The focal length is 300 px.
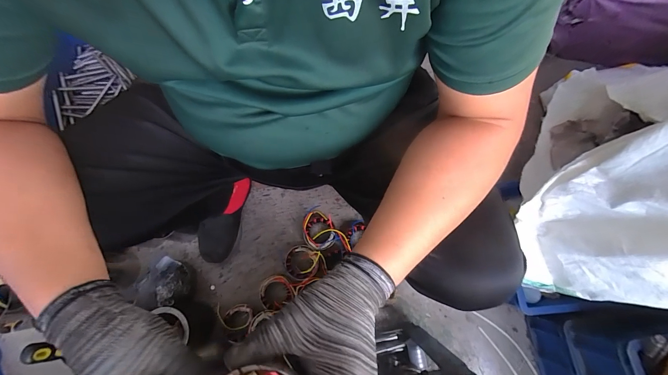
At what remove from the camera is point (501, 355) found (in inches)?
29.27

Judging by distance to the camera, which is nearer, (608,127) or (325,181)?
(325,181)

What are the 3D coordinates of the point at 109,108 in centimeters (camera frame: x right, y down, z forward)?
(-31.1, -10.9, 41.0)

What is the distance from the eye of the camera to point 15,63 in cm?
25.8

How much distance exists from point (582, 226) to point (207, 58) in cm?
62.7

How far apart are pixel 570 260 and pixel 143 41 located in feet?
2.209

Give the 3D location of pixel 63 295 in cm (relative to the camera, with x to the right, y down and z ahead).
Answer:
(-23.0, 9.2, 25.2)

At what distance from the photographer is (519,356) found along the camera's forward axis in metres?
0.741

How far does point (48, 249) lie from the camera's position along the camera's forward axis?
0.863 ft

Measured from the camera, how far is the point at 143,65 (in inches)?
11.66

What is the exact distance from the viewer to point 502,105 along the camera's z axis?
304 mm

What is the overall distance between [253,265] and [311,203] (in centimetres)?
23.1

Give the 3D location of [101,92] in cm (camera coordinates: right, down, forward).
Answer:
(-65.9, -26.8, 83.9)

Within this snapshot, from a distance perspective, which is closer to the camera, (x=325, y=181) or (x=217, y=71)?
(x=217, y=71)

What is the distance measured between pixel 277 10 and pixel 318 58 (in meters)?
0.057

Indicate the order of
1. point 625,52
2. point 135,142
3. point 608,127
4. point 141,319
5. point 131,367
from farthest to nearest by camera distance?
point 625,52
point 608,127
point 135,142
point 141,319
point 131,367

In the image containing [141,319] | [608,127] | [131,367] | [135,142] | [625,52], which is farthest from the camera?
[625,52]

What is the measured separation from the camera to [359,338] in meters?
0.249

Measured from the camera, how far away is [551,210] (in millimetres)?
552

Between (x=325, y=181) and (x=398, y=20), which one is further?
(x=325, y=181)

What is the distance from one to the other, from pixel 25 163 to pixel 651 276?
0.792 metres

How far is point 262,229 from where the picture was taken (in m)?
0.839

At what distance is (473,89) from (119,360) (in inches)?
15.72
